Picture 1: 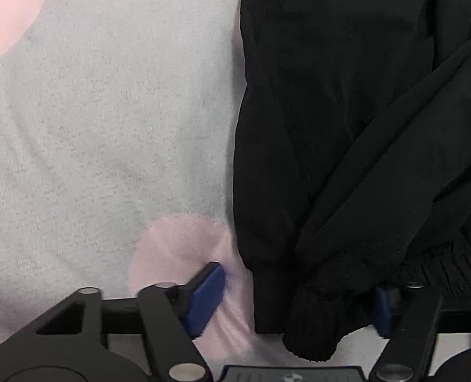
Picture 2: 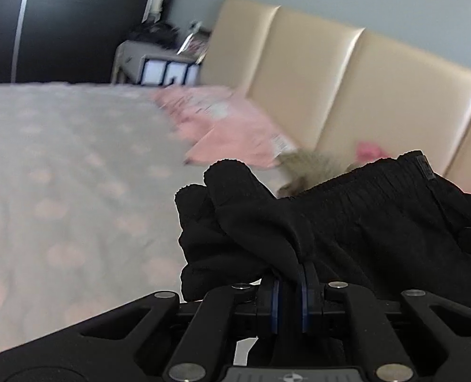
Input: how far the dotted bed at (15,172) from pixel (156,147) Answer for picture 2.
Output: around 18.3 inches
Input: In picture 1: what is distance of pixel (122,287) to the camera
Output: around 5.6 inches
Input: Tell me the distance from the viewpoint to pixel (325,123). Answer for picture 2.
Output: around 46.3 inches
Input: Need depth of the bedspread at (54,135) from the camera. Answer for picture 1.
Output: around 5.7 inches
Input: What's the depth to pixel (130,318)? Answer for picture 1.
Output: around 3.6 inches
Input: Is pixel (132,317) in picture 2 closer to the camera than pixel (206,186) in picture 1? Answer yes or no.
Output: yes
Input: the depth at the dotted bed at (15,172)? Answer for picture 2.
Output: around 30.2 inches
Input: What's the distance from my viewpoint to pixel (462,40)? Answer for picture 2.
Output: around 32.1 inches
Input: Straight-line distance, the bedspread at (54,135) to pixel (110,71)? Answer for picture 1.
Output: around 1.6 inches
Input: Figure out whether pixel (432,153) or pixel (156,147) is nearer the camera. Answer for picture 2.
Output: pixel (432,153)
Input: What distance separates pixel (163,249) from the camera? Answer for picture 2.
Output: around 27.0 inches
